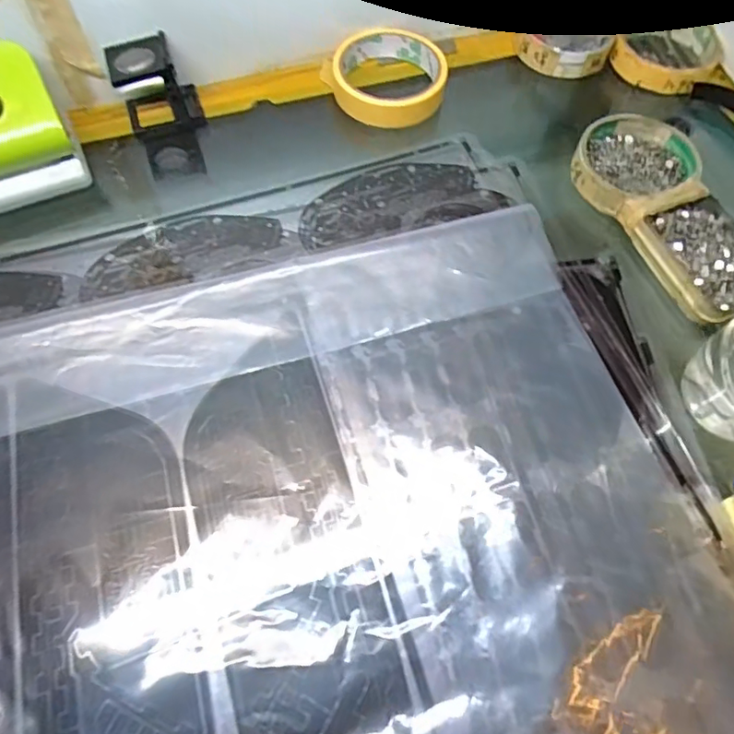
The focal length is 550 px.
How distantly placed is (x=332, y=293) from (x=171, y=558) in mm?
177

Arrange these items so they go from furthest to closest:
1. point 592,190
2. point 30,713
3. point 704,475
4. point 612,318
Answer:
point 592,190
point 612,318
point 704,475
point 30,713

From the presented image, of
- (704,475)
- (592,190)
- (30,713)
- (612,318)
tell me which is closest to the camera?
(30,713)

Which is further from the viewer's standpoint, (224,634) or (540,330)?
(540,330)

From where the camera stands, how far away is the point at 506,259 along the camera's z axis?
0.354m

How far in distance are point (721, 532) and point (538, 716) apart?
0.453 ft

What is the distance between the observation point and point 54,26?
1.193ft

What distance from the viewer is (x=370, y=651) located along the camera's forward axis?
25.7cm

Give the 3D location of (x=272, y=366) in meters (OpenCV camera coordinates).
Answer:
(-0.056, 0.000, 0.323)

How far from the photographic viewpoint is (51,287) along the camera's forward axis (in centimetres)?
34.6

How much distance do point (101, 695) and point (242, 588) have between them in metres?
0.075

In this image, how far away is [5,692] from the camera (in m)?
0.249

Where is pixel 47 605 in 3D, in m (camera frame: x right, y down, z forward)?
(-0.154, 0.115, 0.263)

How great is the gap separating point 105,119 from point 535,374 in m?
0.386

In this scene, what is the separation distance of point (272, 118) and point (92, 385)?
0.865 feet

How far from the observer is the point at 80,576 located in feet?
0.887

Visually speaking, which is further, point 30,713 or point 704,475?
point 704,475

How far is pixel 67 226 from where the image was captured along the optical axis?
0.459m

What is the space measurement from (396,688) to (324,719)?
3.5 centimetres

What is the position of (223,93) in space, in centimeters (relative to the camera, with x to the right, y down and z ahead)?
(-11.4, -21.7, 43.2)

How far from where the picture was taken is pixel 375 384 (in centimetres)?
32.1

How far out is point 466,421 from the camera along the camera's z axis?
31.2 centimetres

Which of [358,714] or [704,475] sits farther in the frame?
[704,475]
